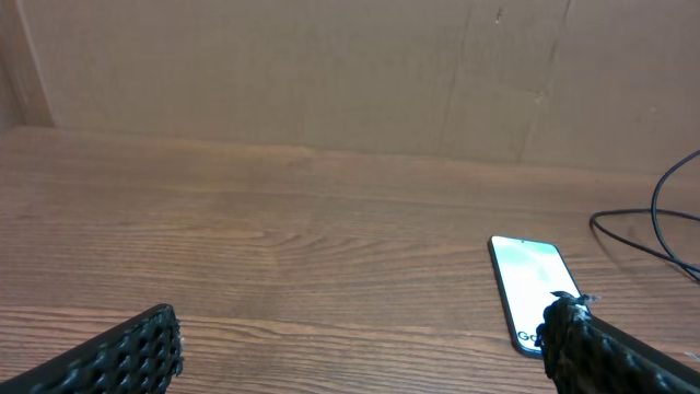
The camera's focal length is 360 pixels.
Laterally, the phone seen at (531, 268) lies away from the gripper tips by 187 mm right.
For the fingertips to be even with the phone, the arm must advance 226 mm.
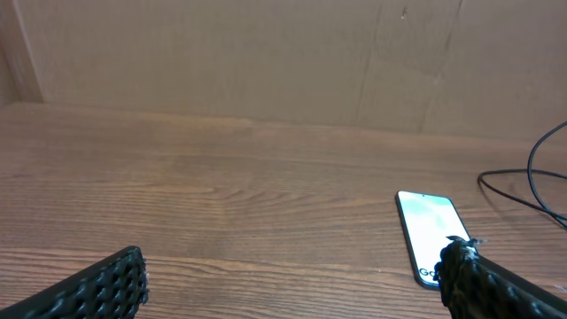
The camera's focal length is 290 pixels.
Laterally, the phone lies away from the gripper tips by 187 mm right.
For the fingertips to be even with the phone, the arm must advance 226 mm.
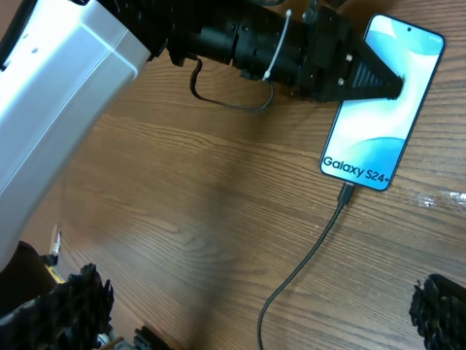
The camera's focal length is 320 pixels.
Laterally, the phone lies away from the gripper tips by 105 mm right.
For the fingertips to be even with the phone, the arm must advance 246 mm.
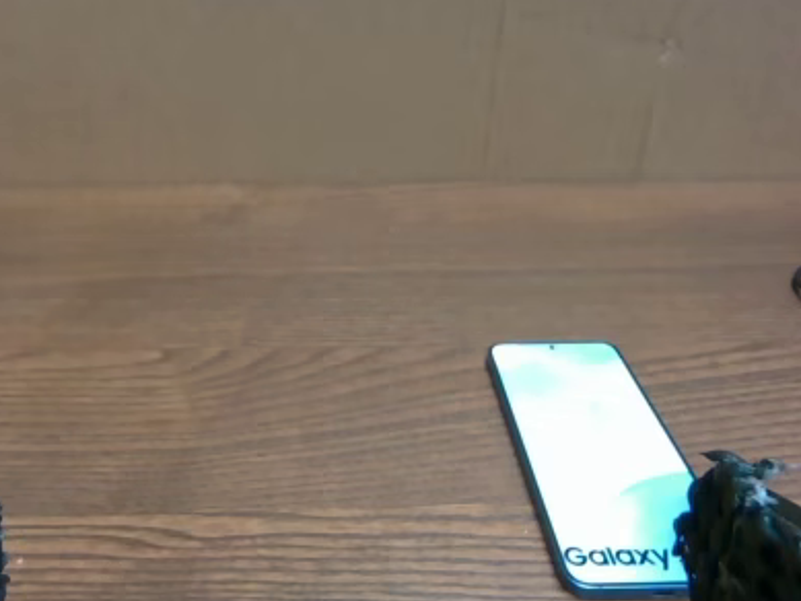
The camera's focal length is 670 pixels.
Laterally, the phone lies away from the gripper tips by 129 mm right.
For the fingertips to be even with the phone, the arm must advance 162 mm.
